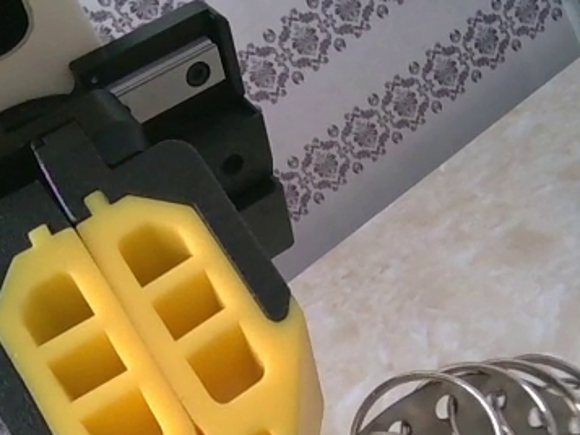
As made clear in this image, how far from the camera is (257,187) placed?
0.542 feet

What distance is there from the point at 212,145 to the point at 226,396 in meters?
0.067

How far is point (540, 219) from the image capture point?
1.914 ft

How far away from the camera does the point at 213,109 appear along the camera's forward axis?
153 millimetres

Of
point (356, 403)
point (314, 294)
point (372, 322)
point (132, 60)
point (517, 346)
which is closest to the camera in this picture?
point (132, 60)

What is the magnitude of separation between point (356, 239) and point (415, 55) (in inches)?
8.96

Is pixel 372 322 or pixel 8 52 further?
pixel 372 322

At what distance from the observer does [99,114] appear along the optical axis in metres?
0.123

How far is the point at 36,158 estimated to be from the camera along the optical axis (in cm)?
11.9

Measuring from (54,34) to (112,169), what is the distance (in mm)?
34

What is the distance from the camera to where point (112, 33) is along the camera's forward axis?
68.8 centimetres

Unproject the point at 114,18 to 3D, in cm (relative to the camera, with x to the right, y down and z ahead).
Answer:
(-18.5, -20.8, 68.5)

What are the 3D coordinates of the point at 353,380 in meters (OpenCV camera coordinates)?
(0.055, 0.143, 0.552)

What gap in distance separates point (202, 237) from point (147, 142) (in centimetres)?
2.3

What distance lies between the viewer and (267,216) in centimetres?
16.9

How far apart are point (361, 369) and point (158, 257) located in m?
0.470

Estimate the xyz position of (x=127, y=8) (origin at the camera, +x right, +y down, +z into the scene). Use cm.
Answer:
(-17.2, -21.8, 68.6)

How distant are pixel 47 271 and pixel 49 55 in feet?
0.163

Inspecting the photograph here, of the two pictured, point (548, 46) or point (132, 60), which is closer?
point (132, 60)

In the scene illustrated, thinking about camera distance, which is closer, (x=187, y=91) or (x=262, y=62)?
(x=187, y=91)

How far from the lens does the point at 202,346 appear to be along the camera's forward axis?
0.103 m

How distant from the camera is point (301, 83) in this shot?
2.487ft

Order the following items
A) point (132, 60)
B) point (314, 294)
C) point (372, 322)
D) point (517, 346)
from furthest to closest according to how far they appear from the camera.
point (314, 294) > point (372, 322) > point (517, 346) > point (132, 60)
